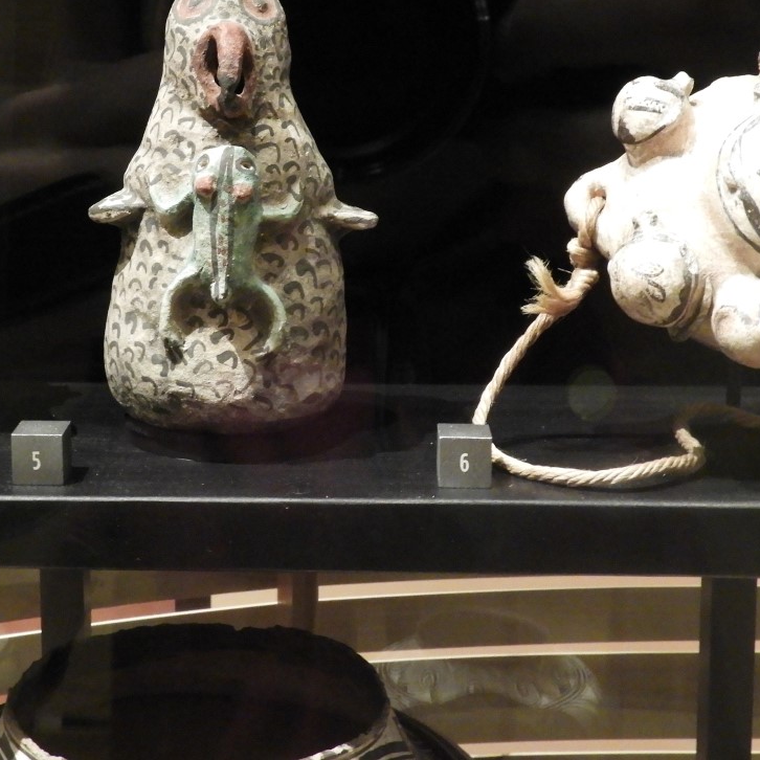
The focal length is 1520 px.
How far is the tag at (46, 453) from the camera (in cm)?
60.8
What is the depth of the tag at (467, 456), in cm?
60.1
